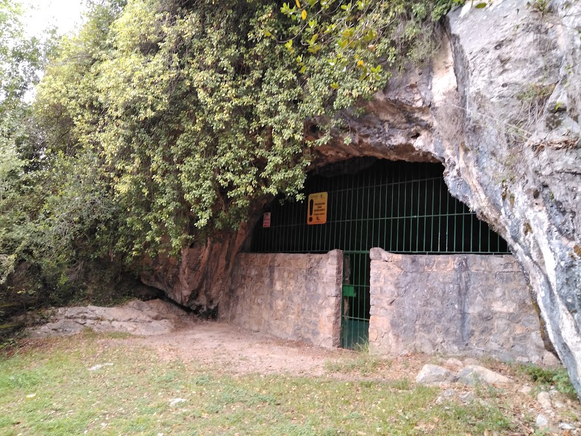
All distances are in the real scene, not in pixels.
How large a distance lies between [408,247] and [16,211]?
726 cm

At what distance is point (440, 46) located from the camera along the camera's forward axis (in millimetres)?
5375

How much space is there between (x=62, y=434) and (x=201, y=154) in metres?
4.57

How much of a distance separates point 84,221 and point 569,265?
26.6 feet

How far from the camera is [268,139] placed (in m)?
7.00

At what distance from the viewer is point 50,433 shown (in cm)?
377

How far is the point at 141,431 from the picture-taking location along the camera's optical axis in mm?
3770

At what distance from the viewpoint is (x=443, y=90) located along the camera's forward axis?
5.36 metres

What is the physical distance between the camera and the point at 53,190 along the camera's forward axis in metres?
8.46

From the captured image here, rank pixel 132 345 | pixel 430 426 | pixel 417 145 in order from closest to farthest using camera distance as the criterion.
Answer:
pixel 430 426 → pixel 417 145 → pixel 132 345

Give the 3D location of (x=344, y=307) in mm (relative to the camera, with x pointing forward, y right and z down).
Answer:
(7711, 1001, 1655)

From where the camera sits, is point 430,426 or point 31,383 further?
point 31,383

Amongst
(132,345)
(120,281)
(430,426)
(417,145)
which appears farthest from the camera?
(120,281)

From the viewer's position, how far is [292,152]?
6.57 m

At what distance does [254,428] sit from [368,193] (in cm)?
503

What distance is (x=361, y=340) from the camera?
748 cm

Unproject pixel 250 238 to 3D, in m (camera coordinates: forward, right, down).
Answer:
(10.26, -1.00, 0.51)

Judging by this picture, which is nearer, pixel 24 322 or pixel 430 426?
pixel 430 426

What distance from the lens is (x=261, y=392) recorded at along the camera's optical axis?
482 centimetres

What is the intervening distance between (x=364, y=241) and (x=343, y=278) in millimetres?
800

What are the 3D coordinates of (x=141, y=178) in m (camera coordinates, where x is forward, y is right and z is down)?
(7.38, -2.65, -0.70)

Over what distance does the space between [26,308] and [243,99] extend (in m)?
6.26

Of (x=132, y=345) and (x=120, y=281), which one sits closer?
(x=132, y=345)
